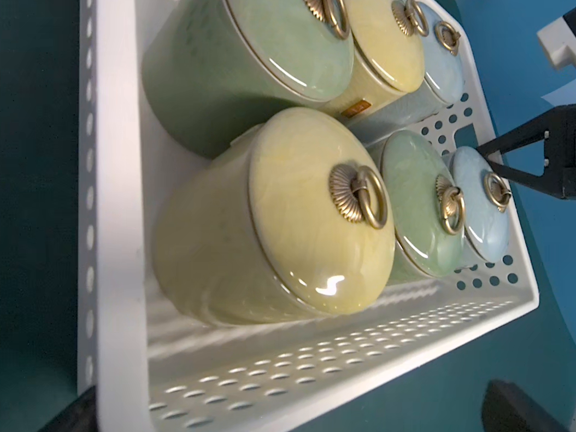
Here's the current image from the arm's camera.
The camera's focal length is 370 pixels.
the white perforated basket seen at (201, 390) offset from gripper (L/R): left by 4.3 cm
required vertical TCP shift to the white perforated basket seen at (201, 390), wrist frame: down by 4.7 cm
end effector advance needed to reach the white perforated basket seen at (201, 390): 3.3 cm
